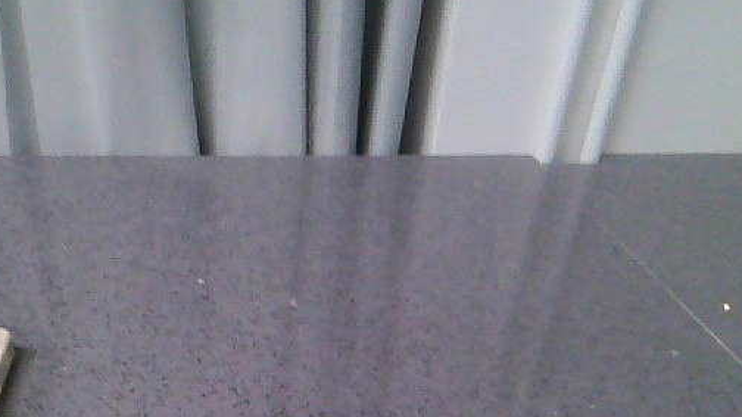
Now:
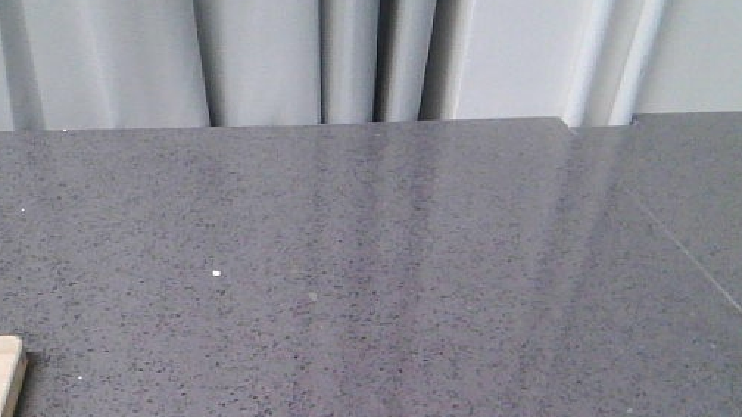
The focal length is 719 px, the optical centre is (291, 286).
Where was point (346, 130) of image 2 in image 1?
[330, 162]
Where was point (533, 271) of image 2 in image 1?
[504, 285]
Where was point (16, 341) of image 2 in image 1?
[4, 332]
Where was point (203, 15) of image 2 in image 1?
[196, 50]
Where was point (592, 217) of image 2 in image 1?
[561, 240]
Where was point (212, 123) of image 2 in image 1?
[202, 151]
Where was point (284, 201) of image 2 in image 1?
[268, 220]
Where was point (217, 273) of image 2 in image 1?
[201, 281]
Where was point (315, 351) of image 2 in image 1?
[294, 350]
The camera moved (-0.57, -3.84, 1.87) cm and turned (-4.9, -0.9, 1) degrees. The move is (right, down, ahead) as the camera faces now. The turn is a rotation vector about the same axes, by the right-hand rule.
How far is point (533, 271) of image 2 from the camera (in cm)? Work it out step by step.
Match in image 1: (504, 285)
Lens distortion: small
Without the rotation = (504, 285) rotated by (4.9, 0.9, -1) degrees = (517, 219)
Shift in y = 219 − 271 = -52 px
Pixels from centre = 219 − 286 = -67 px
Depth = (focal length × move down − pixels from centre × move ahead) / shift = (719 × (-3.84) − (-67) × 1.87) / (-52) = (-2760.96 − (-125.29)) / (-52) = -2635.67 / (-52) = 50.7 cm
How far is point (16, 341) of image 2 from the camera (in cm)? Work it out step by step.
Match in image 1: (4, 332)
Lens distortion: small
Without the rotation = (4, 332) rotated by (4.9, 0.9, -1) degrees = (18, 275)
Shift in y = 275 − 341 = -66 px
Pixels from centre = 275 − 286 = -11 px
Depth = (focal length × move down − pixels from centre × move ahead) / shift = (719 × (-3.84) − (-11) × 1.87) / (-66) = (-2760.96 − (-20.57)) / (-66) = -2740.39 / (-66) = 41.5 cm
